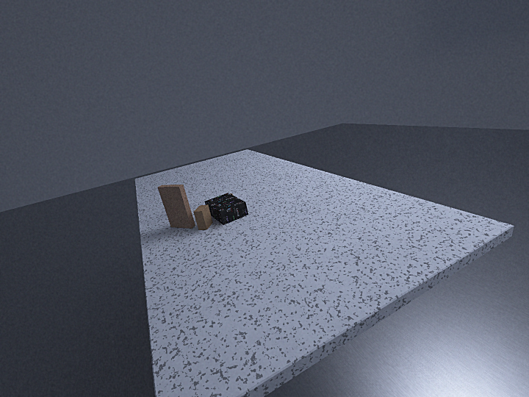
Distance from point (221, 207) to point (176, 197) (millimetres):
136
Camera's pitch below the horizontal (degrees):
22
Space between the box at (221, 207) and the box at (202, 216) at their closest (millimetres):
16
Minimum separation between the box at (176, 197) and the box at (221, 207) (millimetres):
64
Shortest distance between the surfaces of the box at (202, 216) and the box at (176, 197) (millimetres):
26
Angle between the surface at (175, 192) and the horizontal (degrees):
90
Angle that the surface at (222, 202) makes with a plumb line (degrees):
90
